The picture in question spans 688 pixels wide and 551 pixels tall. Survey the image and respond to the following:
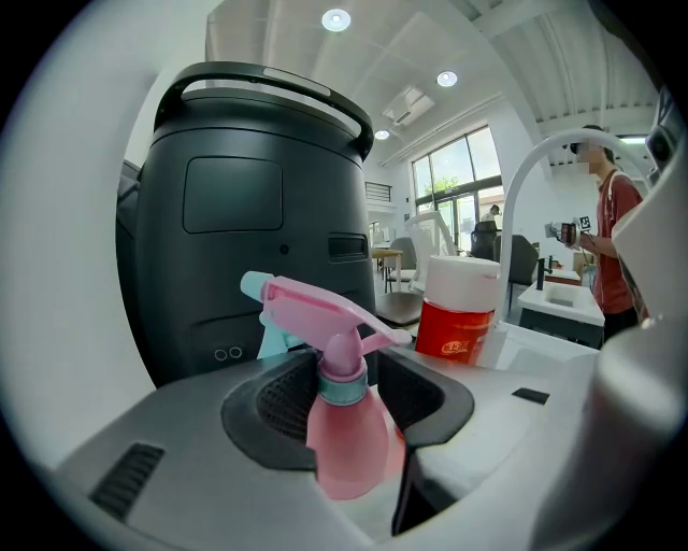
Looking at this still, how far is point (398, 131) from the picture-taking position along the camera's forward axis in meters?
4.450

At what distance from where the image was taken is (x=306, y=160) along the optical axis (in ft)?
0.889

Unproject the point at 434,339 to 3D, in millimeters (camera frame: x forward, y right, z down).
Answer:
(111, 69, 51)

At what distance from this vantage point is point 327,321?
0.084 metres

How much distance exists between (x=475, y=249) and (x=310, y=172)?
3080mm

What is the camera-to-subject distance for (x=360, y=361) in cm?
8.6

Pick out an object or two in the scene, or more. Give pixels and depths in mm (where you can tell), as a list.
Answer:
- white cap (463,281): 94 mm
- pink spray bottle (349,441)

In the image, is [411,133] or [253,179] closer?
[253,179]

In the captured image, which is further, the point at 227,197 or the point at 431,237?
the point at 431,237

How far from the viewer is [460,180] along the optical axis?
391.1 centimetres

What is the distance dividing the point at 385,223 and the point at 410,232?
532.1 centimetres

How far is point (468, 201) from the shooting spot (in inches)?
154.70

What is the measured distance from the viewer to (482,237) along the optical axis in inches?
85.84

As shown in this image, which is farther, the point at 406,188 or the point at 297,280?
the point at 406,188

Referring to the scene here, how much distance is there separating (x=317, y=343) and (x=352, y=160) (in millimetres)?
415

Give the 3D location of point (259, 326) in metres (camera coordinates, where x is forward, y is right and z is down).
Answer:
(0.248, -0.143, 0.089)

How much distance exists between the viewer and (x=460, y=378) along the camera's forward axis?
0.050 m

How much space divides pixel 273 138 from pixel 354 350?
345 millimetres
